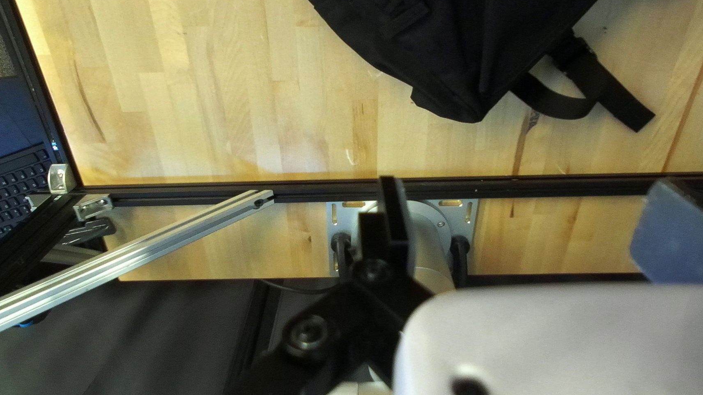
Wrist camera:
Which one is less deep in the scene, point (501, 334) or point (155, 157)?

point (501, 334)

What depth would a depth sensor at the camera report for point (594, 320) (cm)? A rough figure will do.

about 8 cm

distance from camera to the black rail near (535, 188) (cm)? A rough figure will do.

about 51 cm

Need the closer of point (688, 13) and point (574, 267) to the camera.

point (688, 13)

